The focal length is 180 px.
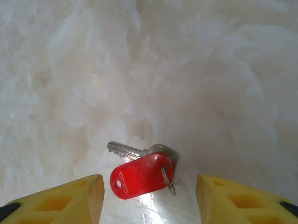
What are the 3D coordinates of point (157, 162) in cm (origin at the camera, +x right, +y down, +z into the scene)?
(0.5, 3.0, 11.2)

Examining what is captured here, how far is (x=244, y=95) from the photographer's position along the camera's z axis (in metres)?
0.103

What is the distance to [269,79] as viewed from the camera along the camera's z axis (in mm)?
99

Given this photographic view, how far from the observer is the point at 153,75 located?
0.127m

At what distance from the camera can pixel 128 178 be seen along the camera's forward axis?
0.121 m

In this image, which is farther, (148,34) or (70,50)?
(70,50)

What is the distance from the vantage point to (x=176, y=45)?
122 millimetres

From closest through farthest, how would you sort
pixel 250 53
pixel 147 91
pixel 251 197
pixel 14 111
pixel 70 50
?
pixel 251 197
pixel 250 53
pixel 147 91
pixel 70 50
pixel 14 111

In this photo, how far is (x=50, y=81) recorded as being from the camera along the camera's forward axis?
0.552ft

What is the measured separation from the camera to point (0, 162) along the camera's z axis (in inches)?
7.31

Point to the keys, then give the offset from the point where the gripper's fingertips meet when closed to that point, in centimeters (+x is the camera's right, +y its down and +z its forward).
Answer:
[141, 175], offset (-0.6, 0.4, 2.4)

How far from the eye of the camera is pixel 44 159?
16.1 centimetres

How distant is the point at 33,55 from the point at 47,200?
0.540ft

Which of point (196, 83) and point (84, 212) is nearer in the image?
point (84, 212)

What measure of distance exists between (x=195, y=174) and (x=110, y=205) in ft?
0.216

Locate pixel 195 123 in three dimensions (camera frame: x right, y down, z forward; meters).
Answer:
(0.028, 0.006, 0.112)

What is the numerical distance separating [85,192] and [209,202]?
0.165 feet

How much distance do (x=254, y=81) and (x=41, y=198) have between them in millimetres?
116
